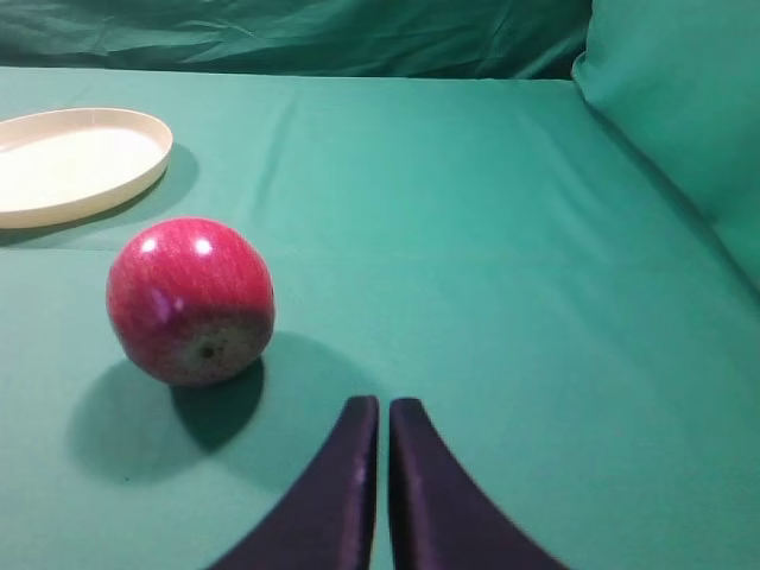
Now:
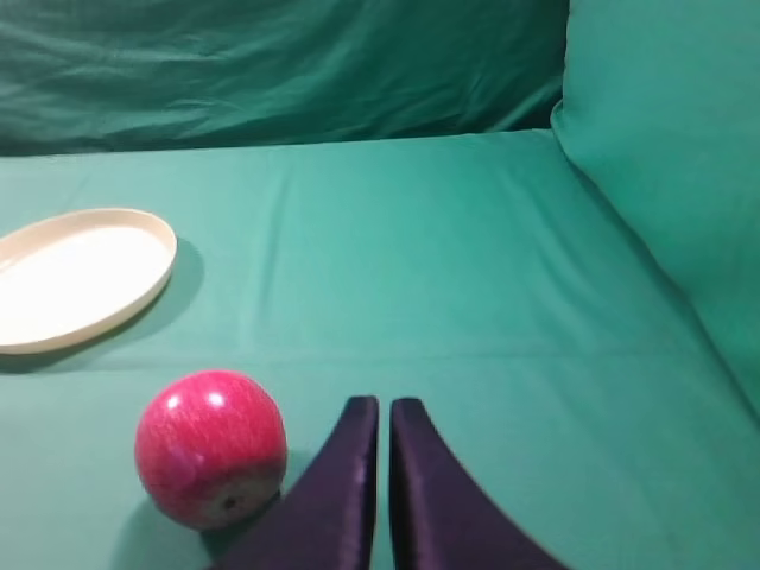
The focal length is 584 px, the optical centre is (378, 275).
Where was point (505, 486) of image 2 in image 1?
[506, 376]
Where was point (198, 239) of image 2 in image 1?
[196, 146]
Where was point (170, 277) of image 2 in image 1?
[163, 173]
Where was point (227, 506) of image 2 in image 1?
[205, 355]
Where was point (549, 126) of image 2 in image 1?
[570, 78]
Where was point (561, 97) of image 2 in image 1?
[583, 50]
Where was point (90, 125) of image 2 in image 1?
[97, 40]
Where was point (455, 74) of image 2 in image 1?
[477, 16]
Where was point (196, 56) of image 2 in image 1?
out of view
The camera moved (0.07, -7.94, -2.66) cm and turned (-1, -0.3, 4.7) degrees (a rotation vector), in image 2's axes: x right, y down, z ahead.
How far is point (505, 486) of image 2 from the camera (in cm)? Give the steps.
Match in image 1: (506, 376)
Lens distortion: small
Without the rotation = (506, 376) rotated by (1, 0.3, -4.7) degrees = (516, 355)
Disparity in y = 355 - 486 = -131 px
Pixels from centre = 355 - 275 = 80 px
Depth = (focal length * move down - pixels from centre * move ahead) / disparity = (584 * (-7.94) - 80 * (-2.66)) / (-131) = (-4636.96 - (-212.8)) / (-131) = -4424.16 / (-131) = 33.8 cm
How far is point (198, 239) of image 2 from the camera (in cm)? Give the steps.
Match in image 1: (196, 146)
Lens distortion: small
Without the rotation = (196, 146) rotated by (1, 0.3, -4.7) degrees = (188, 151)
Disparity in y = 151 - 239 = -88 px
Pixels from centre = 151 - 275 = -124 px
Depth = (focal length * move down - pixels from centre * move ahead) / disparity = (584 * (-7.94) - (-124) * (-2.66)) / (-88) = (-4636.96 - 329.84) / (-88) = -4966.8 / (-88) = 56.4 cm
